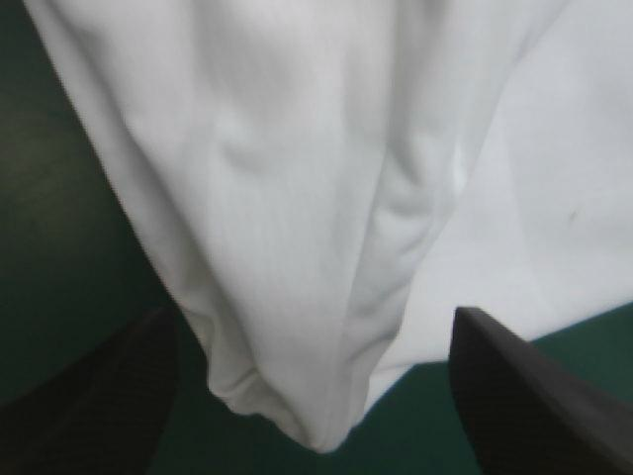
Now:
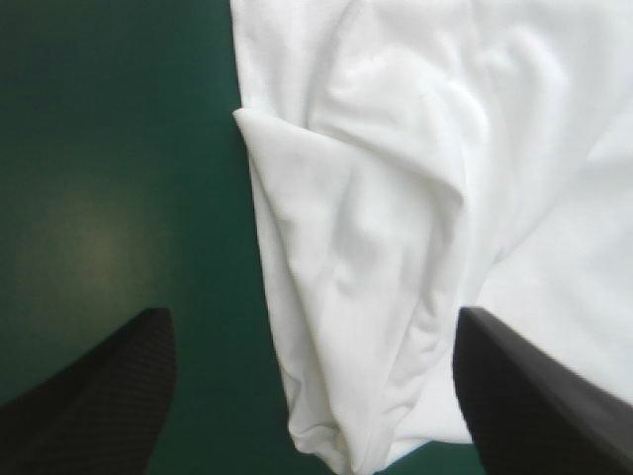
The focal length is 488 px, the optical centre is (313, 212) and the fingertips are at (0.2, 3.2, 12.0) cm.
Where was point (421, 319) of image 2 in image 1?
[395, 192]
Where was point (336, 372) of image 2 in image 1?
[255, 312]
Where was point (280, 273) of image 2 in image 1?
[124, 149]
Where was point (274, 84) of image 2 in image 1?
out of view
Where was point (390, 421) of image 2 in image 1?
[361, 370]
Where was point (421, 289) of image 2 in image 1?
[390, 135]
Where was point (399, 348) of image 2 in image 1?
[360, 254]
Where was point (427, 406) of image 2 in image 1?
[414, 318]
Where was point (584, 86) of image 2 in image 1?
out of view
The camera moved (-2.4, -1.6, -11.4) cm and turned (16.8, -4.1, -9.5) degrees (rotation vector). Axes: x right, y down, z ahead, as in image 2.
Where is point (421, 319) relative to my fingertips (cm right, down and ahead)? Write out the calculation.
Match in image 1: (395, 192)
Lens distortion: small
With the camera's turn undone = (395, 192) rotated by (-16.8, 4.1, 9.5) degrees = (425, 356)
Disparity in y = 356 - 319 = 37 px
Pixels from centre = 356 - 212 = 144 px
Depth = (focal length × move down - pixels from centre × move ahead) / disparity = (488 × (-1.6) - 144 × (-11.4)) / 37 = (-780.8 - (-1641.6)) / 37 = 860.8 / 37 = 23.3 cm
Right of the camera = (x - centre x) × depth / focal length = (421 - 313) × 23.3 / 488 = 5.2 cm
Down from the camera = (y - centre y) × depth / focal length = (319 - 212) × 23.3 / 488 = 5.1 cm
From the fingertips = (right, down, depth) - fingertips = (5.2, 5.1, 23.3) - (0.2, 3.2, 12.0) = (5.0, 1.9, 11.3) cm
If I closed now, would that point be between the fingertips? no
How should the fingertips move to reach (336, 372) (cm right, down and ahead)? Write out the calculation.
Match in image 1: (255, 312)
Lens distortion: small
With the camera's turn undone = (255, 312) rotated by (-16.8, 4.1, 9.5) degrees = (256, 464)
Disparity in y = 464 - 372 = 92 px
Pixels from centre = 464 - 212 = 252 px
Depth = (focal length × move down - pixels from centre × move ahead) / disparity = (488 × (-1.6) - 252 × (-11.4)) / 92 = (-780.8 - (-2872.8)) / 92 = 2092 / 92 = 22.7 cm
Right of the camera = (x - centre x) × depth / focal length = (336 - 313) × 22.7 / 488 = 1.1 cm
Down from the camera = (y - centre y) × depth / focal length = (372 - 212) × 22.7 / 488 = 7.4 cm
From the fingertips = (right, down, depth) - fingertips = (1.1, 7.4, 22.7) - (0.2, 3.2, 12.0) = (0.9, 4.2, 10.7) cm
If I closed now, would that point be between the fingertips? no
